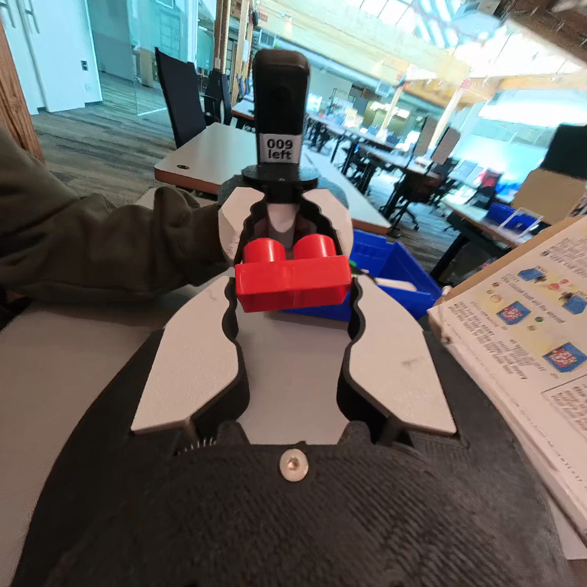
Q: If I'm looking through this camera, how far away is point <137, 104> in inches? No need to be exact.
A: About 167 inches.
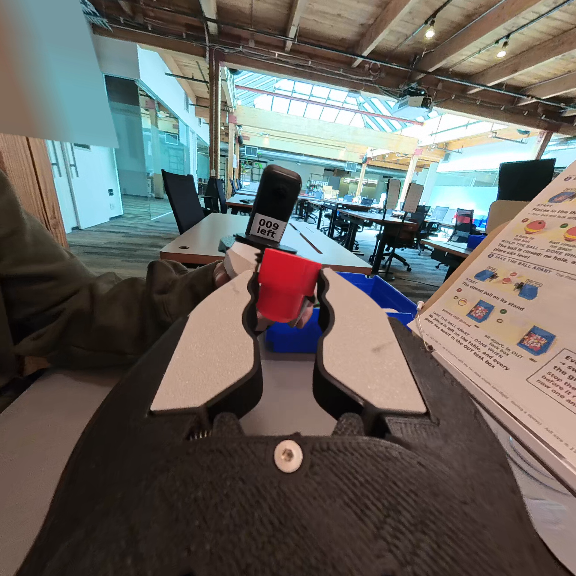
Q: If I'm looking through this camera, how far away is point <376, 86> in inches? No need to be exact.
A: About 182 inches.
